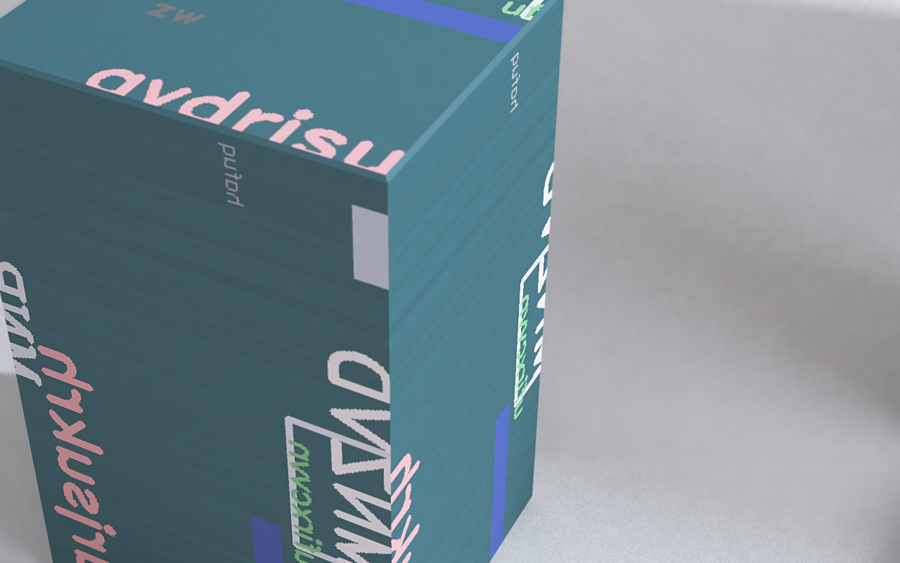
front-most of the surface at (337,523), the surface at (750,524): the surface at (337,523)
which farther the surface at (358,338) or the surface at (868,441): the surface at (868,441)
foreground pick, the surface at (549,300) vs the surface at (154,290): the surface at (154,290)
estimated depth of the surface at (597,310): 42 cm
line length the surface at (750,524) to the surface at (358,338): 13 cm
